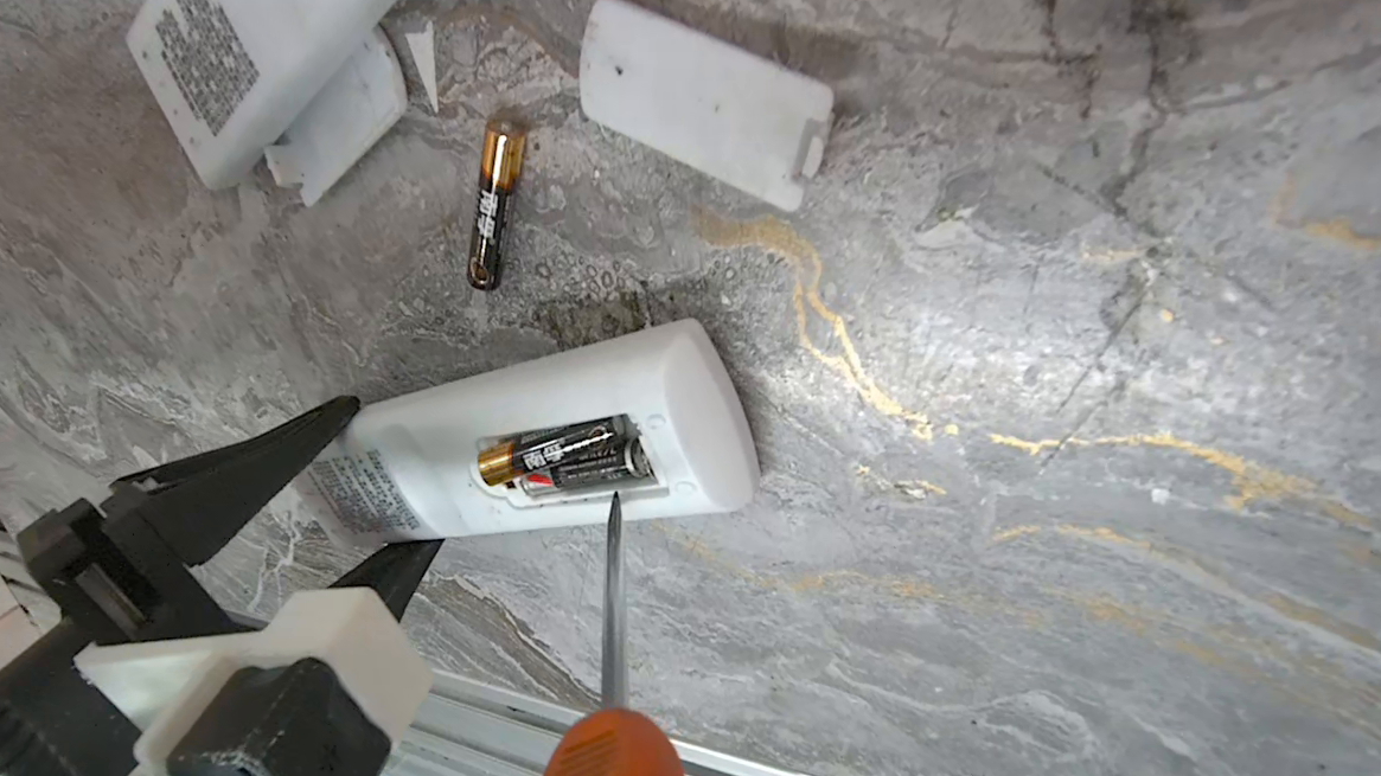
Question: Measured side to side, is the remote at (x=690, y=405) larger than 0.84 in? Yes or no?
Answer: yes

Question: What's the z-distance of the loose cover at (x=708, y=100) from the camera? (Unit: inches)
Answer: I'd estimate 6.6 in.

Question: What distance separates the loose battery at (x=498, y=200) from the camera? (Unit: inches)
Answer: About 8.2 in from the camera.

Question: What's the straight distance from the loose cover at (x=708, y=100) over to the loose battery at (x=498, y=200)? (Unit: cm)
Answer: 6.4 cm or so.

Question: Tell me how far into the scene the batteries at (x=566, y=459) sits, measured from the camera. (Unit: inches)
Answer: Estimated at 8.5 in.

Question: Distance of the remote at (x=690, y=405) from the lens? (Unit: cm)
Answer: Around 19.6 cm.

